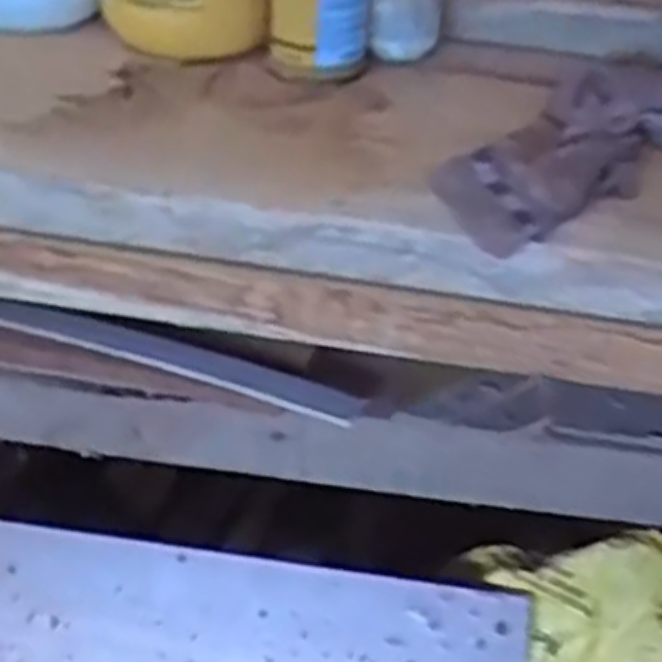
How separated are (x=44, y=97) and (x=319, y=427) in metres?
0.345

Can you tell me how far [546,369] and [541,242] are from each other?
0.093 meters

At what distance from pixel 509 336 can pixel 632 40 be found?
39.7 cm

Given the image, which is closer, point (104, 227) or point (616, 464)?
point (104, 227)

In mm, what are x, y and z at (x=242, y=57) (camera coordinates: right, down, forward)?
(-73, -227, 859)

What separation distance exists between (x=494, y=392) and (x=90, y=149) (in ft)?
1.246

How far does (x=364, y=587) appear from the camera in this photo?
110.0cm

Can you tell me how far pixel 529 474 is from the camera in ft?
2.864

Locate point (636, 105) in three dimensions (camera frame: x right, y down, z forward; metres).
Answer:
(0.231, -0.170, 0.777)

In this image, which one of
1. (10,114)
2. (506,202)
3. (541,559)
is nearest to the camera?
(506,202)

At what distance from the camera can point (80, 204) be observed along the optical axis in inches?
27.72

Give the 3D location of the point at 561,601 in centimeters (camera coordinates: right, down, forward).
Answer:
(24.8, 29.1, 110.6)

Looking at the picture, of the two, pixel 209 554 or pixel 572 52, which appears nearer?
pixel 572 52

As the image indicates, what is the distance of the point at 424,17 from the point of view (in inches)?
34.61

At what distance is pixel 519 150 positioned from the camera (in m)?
0.736

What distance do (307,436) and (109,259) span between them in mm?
250

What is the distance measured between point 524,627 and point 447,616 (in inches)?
3.29

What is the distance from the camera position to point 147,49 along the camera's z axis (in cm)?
87.3

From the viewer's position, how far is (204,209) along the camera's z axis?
2.262ft

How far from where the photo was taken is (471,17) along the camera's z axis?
912 millimetres

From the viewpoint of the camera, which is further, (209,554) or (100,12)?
(209,554)

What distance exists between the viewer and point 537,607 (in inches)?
43.96

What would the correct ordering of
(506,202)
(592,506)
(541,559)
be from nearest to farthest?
(506,202) < (592,506) < (541,559)
